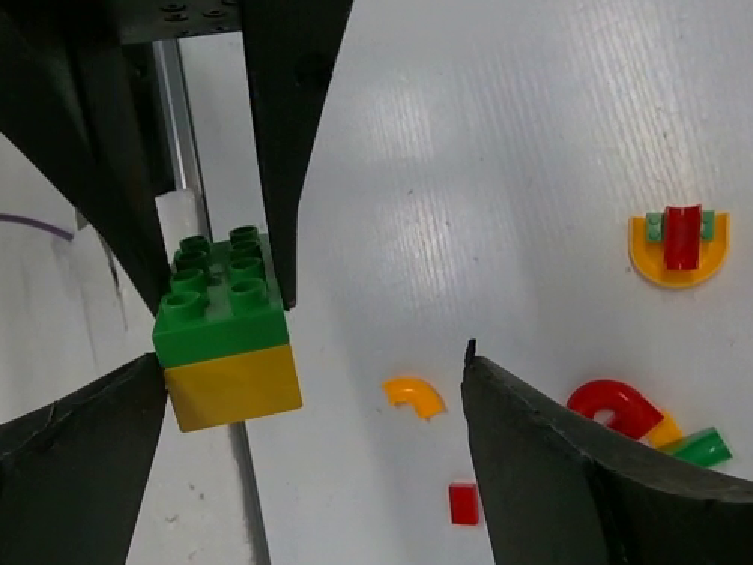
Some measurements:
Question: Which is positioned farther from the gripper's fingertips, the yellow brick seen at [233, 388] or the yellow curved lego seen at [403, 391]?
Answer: The yellow curved lego.

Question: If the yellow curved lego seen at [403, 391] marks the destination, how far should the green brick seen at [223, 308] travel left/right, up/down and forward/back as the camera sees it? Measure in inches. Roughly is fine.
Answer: 3 inches right, 2 inches down and 10 inches forward.

